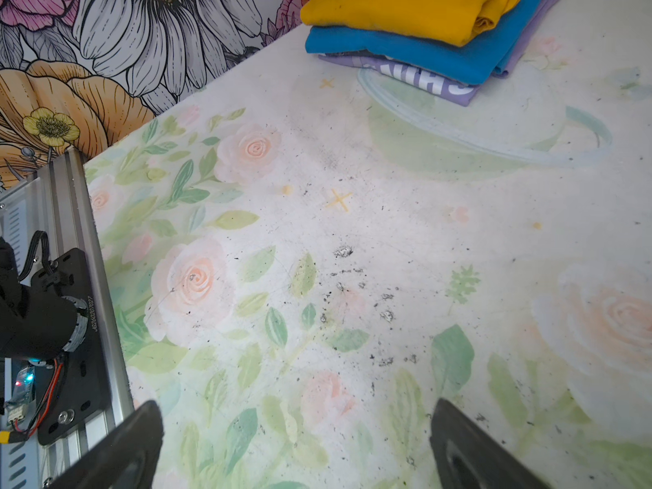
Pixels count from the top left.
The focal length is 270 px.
Compared with the fingertips, the aluminium rail located at (87, 214) sits off to the side by 11.4 inches left.
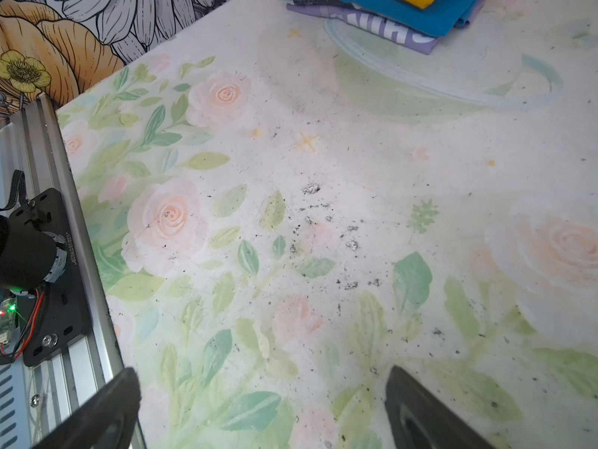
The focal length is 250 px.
Compared with the fingertips, the lilac printed garment located at (415, 42) sits off to the side by 7.3 inches right.
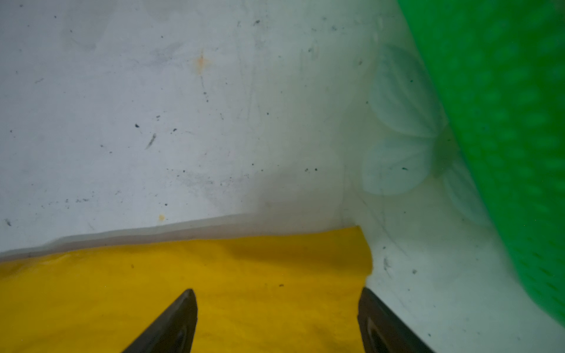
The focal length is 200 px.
Compared with the fingertips, the bright green perforated basket located at (504, 122) sits off to the side by 3.5 inches right.
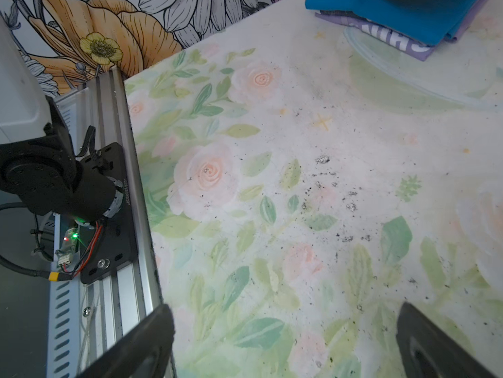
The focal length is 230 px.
Compared with the fingertips, the lilac cloth located at (420, 45) sits off to the side by 8.1 inches right.
